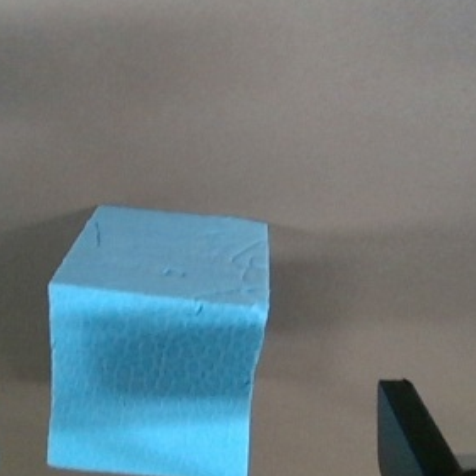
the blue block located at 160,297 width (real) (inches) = 2.1
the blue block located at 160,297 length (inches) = 3.2
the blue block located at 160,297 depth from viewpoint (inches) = 6.6
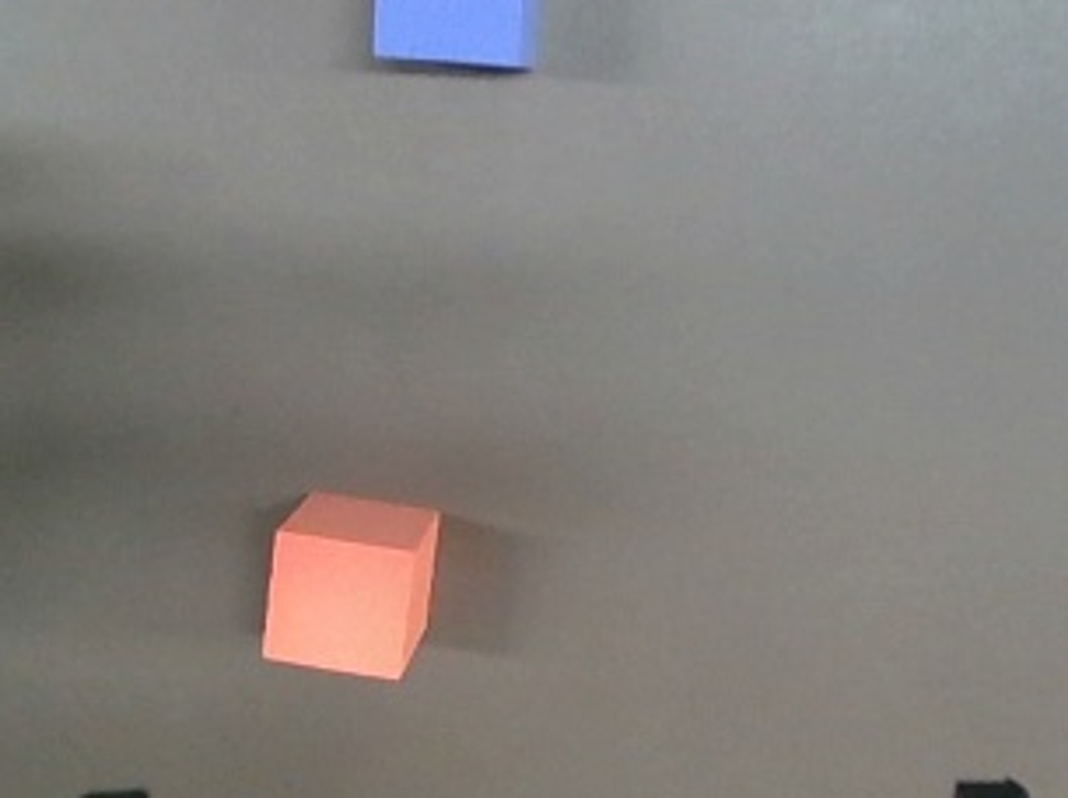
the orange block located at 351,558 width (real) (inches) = 2.8
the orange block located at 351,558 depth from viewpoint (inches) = 23.2
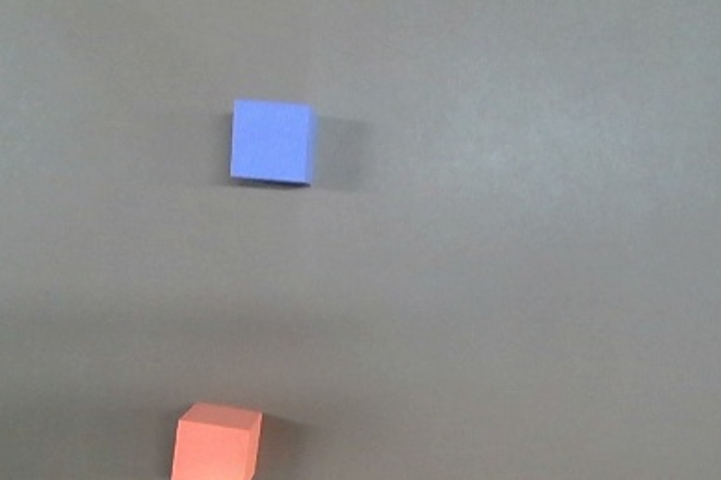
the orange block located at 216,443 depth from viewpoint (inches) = 24.0
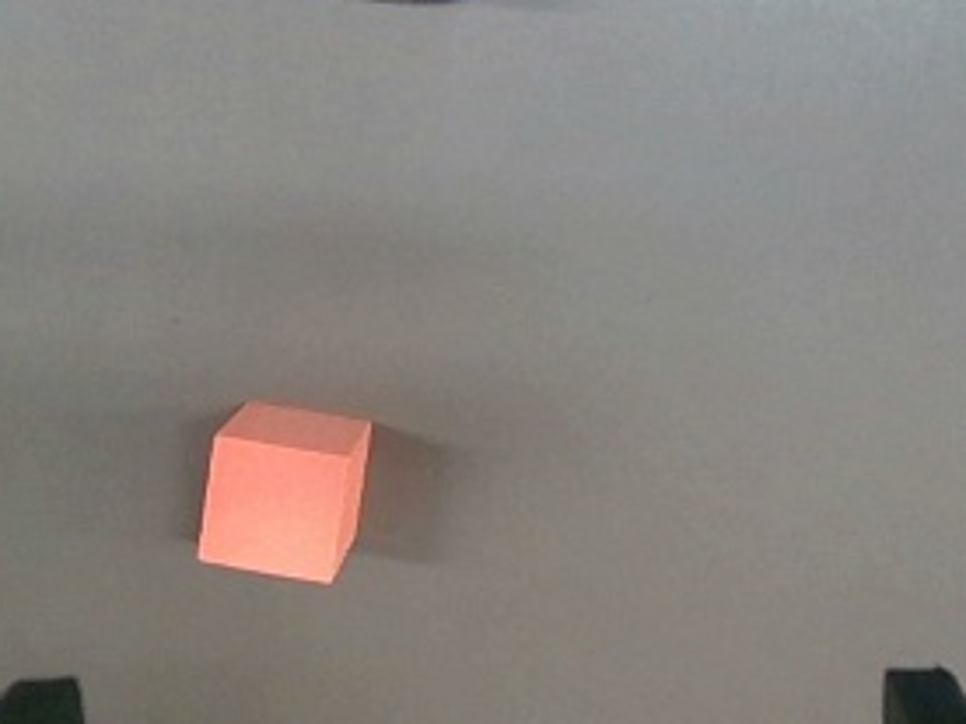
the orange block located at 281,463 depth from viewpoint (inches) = 23.9
